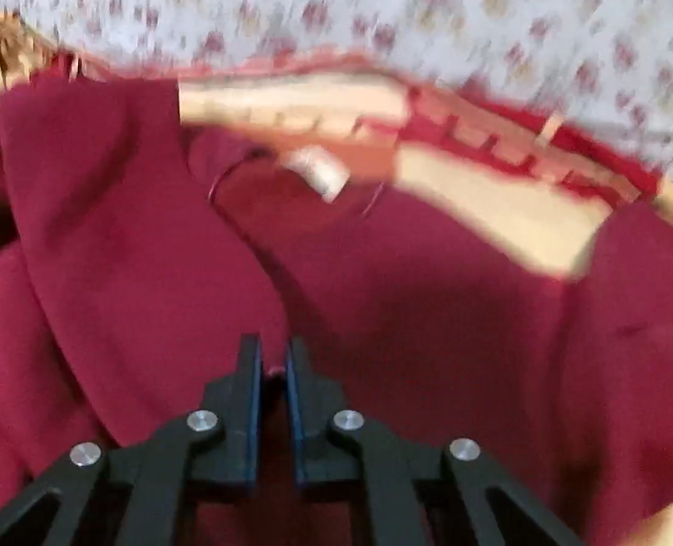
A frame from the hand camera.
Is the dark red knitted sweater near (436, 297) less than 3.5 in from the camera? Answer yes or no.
no
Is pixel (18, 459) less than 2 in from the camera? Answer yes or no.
no
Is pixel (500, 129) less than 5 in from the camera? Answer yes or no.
no
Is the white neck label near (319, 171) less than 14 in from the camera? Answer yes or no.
yes
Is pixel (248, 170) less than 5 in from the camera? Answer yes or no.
no
